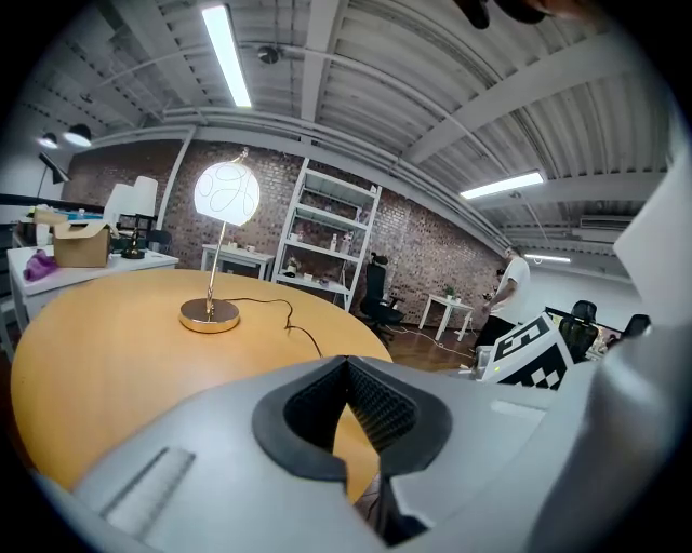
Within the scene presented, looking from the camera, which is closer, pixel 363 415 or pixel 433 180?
pixel 363 415

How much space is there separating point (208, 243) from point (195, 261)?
0.37m

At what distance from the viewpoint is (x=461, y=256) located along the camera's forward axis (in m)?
3.23

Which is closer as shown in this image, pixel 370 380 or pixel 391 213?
pixel 370 380

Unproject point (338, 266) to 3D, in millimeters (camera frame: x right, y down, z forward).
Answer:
(-91, -144, 2548)

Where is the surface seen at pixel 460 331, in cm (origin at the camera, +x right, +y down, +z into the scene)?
(288.2, 139.8, 346.3)

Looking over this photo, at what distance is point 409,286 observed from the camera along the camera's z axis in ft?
9.77

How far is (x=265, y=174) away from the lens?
2.09 metres

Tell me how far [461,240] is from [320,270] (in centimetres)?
314.6

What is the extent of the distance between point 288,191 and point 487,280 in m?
5.15

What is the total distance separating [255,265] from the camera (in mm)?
1832

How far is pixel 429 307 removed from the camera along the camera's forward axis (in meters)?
3.14

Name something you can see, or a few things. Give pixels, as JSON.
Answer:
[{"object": "person", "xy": [508, 293]}]

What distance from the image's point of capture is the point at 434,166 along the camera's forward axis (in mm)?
2337

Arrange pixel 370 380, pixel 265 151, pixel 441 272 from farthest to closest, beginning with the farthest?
pixel 441 272 > pixel 265 151 > pixel 370 380

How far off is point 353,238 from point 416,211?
137.3 cm

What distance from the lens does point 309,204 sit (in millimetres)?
2325

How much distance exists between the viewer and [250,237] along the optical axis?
219.7cm
